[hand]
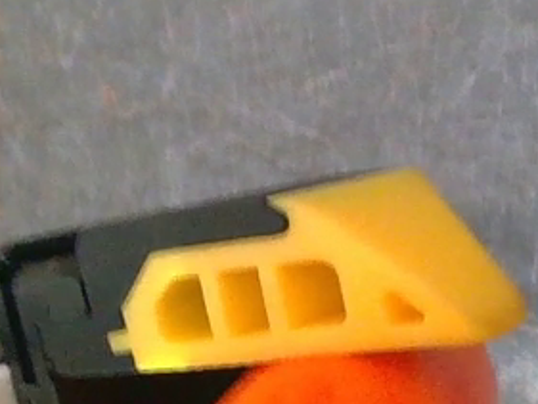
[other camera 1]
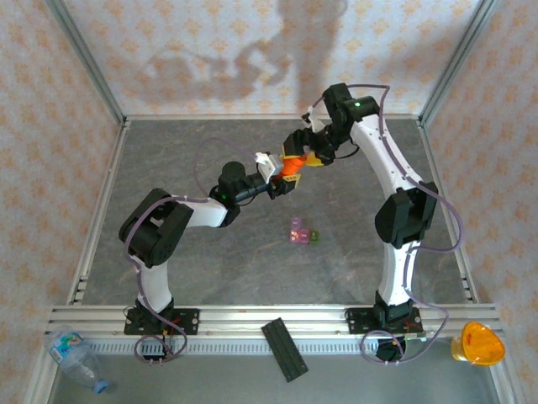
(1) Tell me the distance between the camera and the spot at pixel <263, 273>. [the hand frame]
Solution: about 4.6 inches
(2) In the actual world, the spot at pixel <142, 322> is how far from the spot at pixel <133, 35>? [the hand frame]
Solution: about 16.3 inches
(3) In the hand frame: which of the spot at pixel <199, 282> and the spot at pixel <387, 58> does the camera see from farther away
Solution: the spot at pixel <387, 58>
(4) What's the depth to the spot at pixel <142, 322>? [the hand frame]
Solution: about 5.0 inches
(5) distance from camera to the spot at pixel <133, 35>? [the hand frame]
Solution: about 20.3 inches
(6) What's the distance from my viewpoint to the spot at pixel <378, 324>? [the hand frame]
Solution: about 4.3 inches
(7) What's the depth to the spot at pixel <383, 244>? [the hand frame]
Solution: about 4.3 inches
